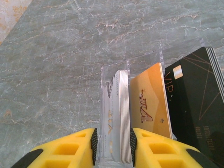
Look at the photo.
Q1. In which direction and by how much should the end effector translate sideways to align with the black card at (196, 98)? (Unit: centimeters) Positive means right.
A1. 6.2

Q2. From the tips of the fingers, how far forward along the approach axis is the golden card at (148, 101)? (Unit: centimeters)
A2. 3.8

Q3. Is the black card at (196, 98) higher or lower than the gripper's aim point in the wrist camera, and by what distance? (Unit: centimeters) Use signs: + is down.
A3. -1.7

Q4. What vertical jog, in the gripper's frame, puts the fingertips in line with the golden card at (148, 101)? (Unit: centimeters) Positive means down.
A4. -0.1

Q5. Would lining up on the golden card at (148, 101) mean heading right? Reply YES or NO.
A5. YES

